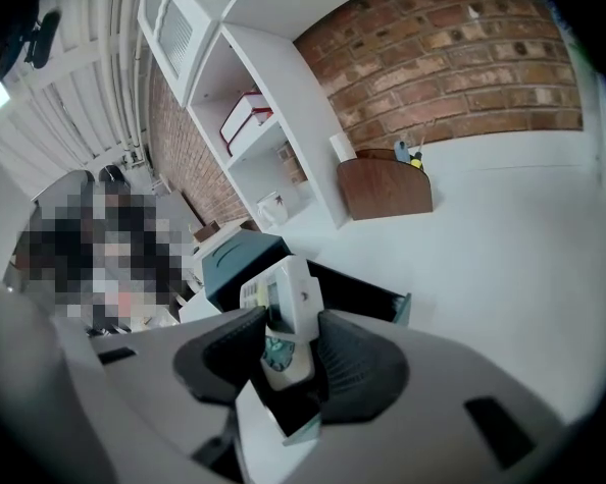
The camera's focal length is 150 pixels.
Which is closest to the camera between point (340, 155) and the calculator at (285, 297)?
Answer: The calculator at (285, 297).
Which is closest to the camera between point (311, 125) and point (250, 226)?
Answer: Point (311, 125).
Which is closest to the camera between point (239, 166) and point (341, 233)?
Answer: Point (341, 233).
Which is closest to the camera between point (299, 300) and point (320, 257)?
Answer: Point (299, 300).
Estimate, in the real 3D scene, the distance from the calculator at (285, 297) to point (299, 300). Use metres.
Answer: Approximately 0.010 m.
Quick check: how far is point (320, 257) from point (341, 233), in metres?
Answer: Approximately 0.071 m.
